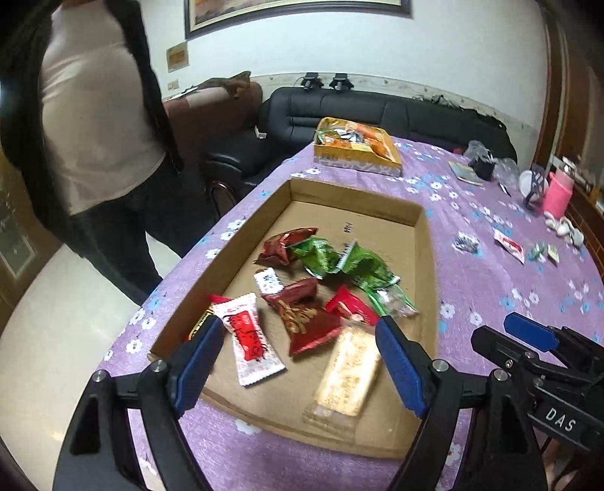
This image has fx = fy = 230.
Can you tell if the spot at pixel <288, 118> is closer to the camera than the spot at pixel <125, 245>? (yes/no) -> no
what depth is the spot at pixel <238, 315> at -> 18.3 centimeters
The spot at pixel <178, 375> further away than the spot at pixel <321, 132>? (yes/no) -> no
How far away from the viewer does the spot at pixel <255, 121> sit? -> 150.5 centimeters
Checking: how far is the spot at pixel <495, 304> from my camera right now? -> 20.3 centimeters
